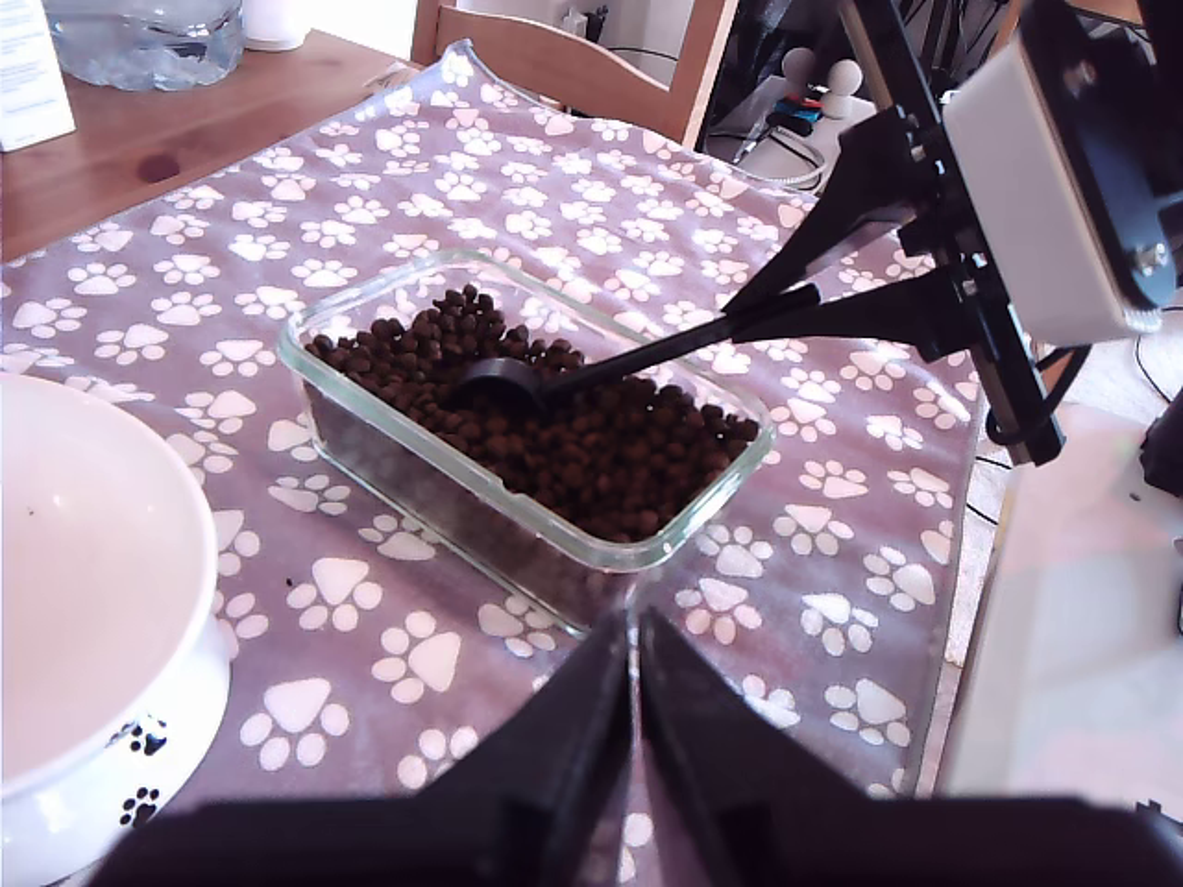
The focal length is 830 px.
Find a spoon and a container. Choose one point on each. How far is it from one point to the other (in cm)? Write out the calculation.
Spoon: at (514, 387), depth ≈ 34.3 cm
Container: at (577, 573), depth ≈ 29.3 cm
Gap in the image plane ≈ 7.5 cm
Depth gap = 34.3 - 29.3 = 5.0 cm
Total distance = √(gap in the image plane² + depth gap²) = √(7.5² + 5.0²) = 9.0 cm
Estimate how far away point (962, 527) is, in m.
0.398
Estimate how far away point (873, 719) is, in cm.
31.1
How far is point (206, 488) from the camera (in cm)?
34.1
